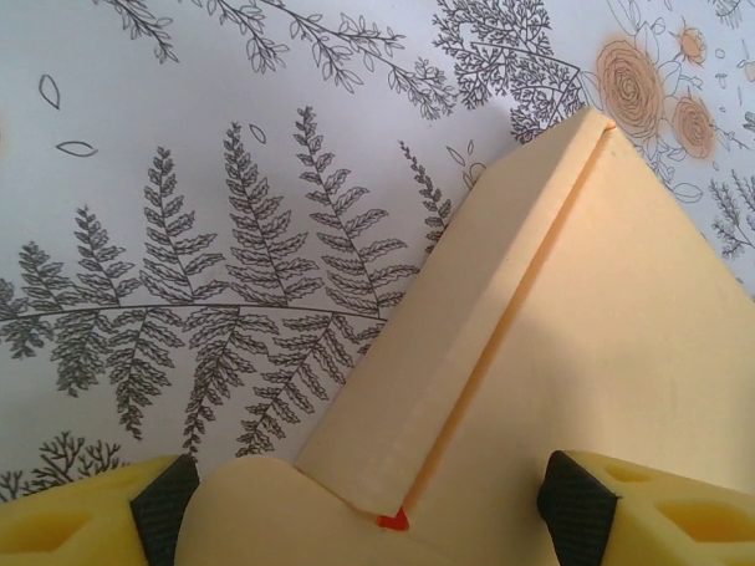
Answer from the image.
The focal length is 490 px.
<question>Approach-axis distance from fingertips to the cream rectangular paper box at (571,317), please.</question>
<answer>1.9 centimeters</answer>
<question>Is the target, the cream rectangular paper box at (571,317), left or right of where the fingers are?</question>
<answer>right</answer>
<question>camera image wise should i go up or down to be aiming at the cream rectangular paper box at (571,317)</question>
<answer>up</answer>
